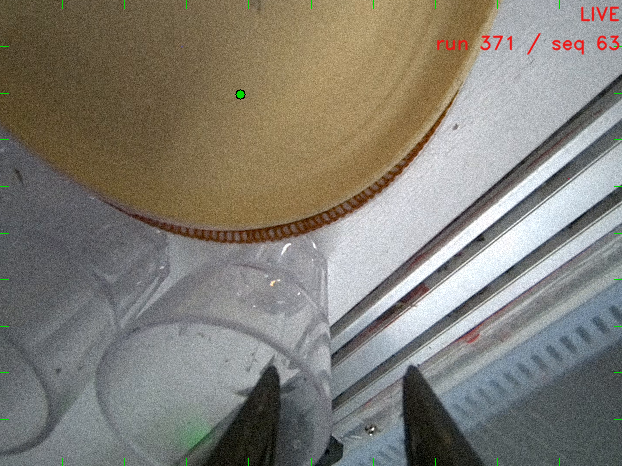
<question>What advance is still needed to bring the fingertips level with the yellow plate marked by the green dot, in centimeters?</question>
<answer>7.2cm</answer>
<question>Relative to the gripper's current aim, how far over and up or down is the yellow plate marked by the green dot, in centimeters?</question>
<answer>Left by 4.0cm, up by 7.4cm</answer>
